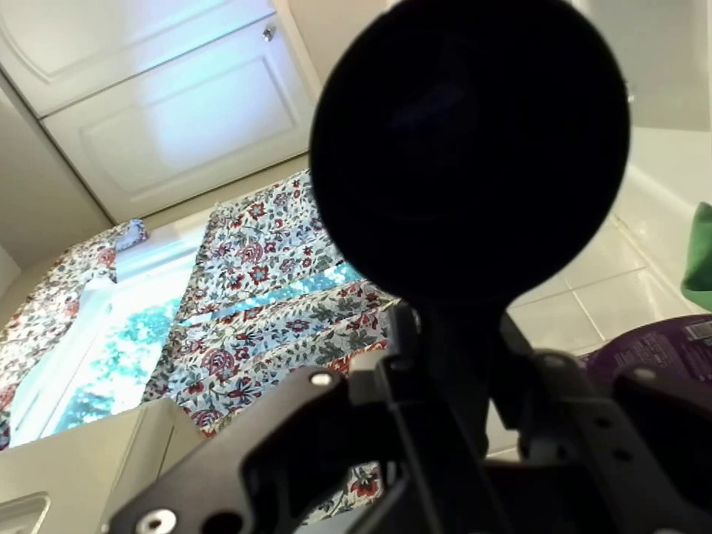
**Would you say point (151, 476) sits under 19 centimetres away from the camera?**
No

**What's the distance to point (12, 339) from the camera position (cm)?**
157.8

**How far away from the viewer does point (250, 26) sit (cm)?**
199.7

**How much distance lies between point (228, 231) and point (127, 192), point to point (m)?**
1.067

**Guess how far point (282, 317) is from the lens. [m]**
1.008

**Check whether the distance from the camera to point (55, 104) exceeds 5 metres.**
No

